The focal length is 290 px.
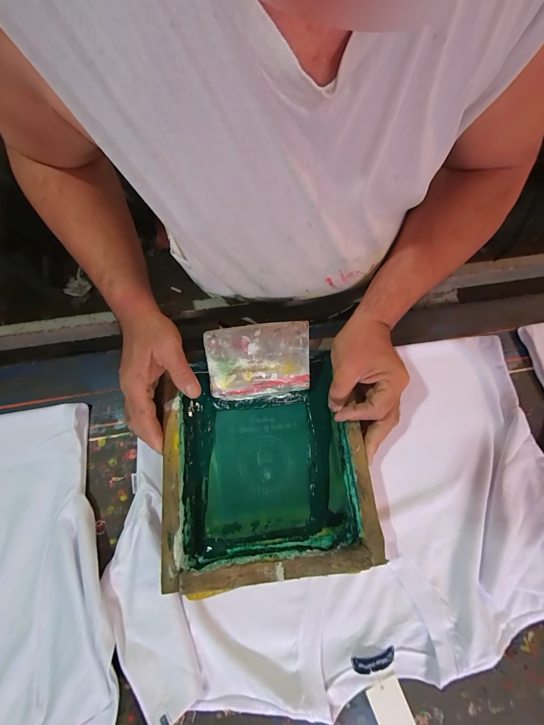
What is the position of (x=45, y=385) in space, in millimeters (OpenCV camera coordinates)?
(-322, 33, 416)

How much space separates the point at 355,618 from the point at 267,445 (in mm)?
219

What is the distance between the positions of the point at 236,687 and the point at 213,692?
0.025 metres

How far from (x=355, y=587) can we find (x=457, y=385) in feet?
0.967

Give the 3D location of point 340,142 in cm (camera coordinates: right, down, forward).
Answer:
(5.2, -16.5, 21.9)

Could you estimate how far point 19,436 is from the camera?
37.7 cm

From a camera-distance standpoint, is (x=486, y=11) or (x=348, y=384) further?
(x=348, y=384)

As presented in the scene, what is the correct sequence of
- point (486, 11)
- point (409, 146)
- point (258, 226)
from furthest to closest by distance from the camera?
1. point (258, 226)
2. point (409, 146)
3. point (486, 11)

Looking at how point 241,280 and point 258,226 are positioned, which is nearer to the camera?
point 258,226

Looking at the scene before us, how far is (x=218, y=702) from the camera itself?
313 millimetres

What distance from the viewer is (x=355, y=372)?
1.101 ft

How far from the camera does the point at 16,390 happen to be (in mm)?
411

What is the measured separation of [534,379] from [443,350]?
12.9 centimetres

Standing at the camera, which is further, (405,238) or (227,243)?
(405,238)

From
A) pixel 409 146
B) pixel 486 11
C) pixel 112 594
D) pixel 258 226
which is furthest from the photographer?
pixel 112 594

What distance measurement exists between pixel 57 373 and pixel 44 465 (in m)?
0.131

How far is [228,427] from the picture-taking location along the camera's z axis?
0.390m

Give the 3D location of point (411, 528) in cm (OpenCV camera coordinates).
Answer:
(17.4, 20.7, 36.4)

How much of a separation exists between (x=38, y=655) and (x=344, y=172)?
0.577 m

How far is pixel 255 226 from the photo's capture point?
283 millimetres

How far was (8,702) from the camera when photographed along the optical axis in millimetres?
307

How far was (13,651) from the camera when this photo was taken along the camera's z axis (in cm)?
32.0

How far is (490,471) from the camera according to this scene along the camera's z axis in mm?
380
